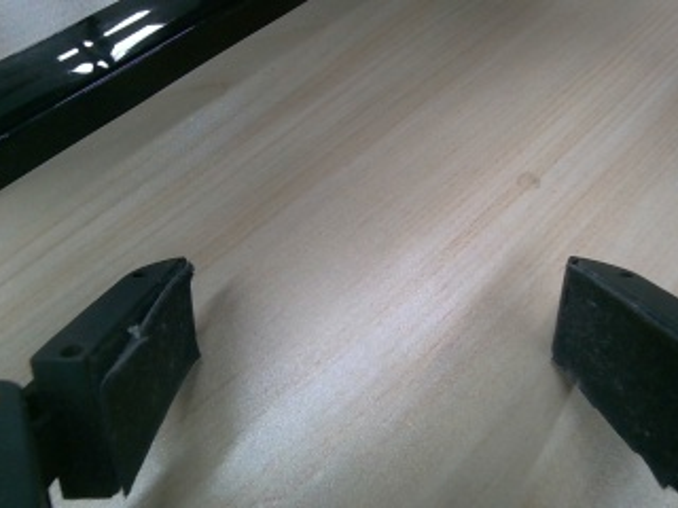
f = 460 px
Is the gap between the camera and point <469, 343> smaller than 0.057 m? True or false?
Answer:
false
Looking at this photo, is point <367, 437> or point <649, 41> farther from where the picture was taken?
Answer:
Point <649, 41> is the farther one.
Now find how far point <388, 481> is from point <367, 437>.
Answer:
Roughly 0.009 m.
I want to know how far point <477, 352> is from the camera.
Answer:
Looks like 0.103 m.
From where this photo was taken, how far away is point <388, 481>?
Answer:
I'd estimate 0.090 m.
